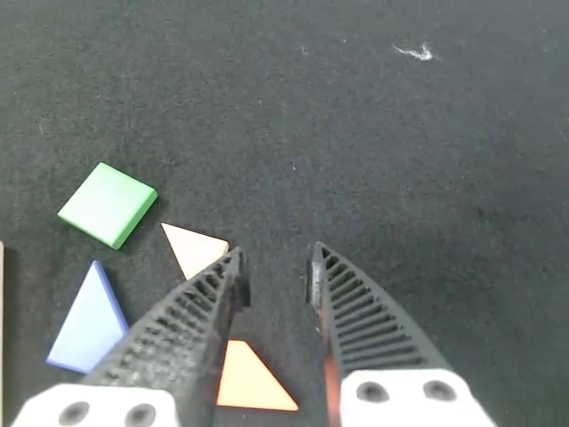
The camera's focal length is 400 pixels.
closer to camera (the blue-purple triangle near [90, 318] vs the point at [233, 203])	The blue-purple triangle near [90, 318].
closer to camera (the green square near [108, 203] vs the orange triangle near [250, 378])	The orange triangle.
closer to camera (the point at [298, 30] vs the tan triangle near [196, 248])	The tan triangle near [196, 248].
